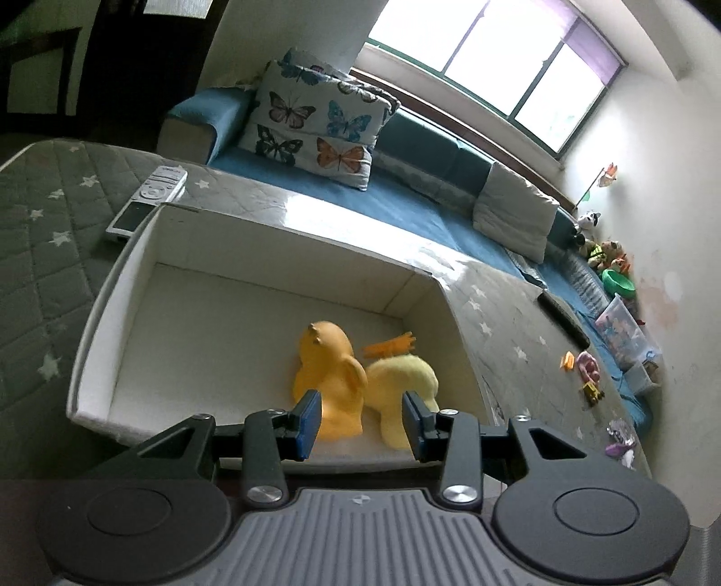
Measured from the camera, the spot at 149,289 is 25 centimeters away.
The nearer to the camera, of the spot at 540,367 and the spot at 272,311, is the spot at 272,311.
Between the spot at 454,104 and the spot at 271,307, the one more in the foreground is the spot at 271,307.
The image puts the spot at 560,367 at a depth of 51 centimeters.
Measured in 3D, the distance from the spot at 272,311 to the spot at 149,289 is 12 centimeters.
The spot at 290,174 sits 127 centimeters from the camera.
